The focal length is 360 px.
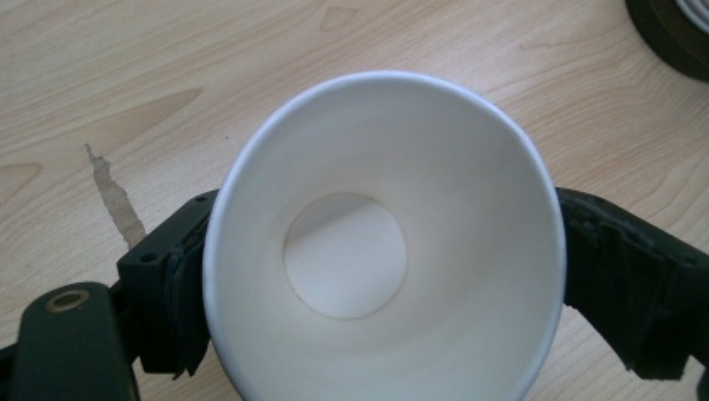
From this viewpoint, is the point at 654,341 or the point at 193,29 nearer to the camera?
the point at 654,341

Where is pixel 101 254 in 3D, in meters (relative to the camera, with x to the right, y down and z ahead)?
(-0.102, 0.022, 0.145)

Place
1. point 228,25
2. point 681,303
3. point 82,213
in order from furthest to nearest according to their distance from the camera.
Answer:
point 228,25 > point 82,213 > point 681,303

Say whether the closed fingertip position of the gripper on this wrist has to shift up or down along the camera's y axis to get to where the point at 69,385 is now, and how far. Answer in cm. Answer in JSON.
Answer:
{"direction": "down", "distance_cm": 1.7}

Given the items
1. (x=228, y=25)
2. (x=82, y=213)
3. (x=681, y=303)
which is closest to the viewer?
(x=681, y=303)

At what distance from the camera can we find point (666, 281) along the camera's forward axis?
0.063 metres

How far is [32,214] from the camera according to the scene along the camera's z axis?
0.472 feet

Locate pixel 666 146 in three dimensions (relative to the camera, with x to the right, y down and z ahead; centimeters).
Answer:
(16.5, -2.9, 19.0)

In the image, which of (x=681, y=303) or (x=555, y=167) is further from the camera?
(x=555, y=167)

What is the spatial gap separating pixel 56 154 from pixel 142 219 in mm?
45

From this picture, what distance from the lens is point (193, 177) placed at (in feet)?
0.507

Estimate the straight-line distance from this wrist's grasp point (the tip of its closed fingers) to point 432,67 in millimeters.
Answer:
102

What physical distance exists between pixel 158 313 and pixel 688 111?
262 millimetres

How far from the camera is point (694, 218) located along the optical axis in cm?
18.6

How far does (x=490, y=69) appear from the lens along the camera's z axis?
0.183 metres

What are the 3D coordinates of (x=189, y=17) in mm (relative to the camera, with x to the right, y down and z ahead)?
(-76, -84, 166)

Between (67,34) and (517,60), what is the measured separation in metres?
0.211

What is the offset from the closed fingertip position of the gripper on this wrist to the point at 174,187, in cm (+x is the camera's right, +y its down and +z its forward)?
(-8.6, -1.3, 4.0)

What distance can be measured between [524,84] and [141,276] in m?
0.188

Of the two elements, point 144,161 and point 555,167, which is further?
point 555,167

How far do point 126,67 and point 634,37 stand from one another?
0.852ft

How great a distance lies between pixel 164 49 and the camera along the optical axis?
0.162m

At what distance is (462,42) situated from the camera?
0.183 meters

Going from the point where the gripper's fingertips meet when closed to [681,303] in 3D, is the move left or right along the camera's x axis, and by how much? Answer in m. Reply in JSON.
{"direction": "right", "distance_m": 0.047}

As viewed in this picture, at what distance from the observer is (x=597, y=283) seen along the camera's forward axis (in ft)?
0.255

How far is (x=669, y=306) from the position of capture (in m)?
0.063

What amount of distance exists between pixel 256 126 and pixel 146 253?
106mm
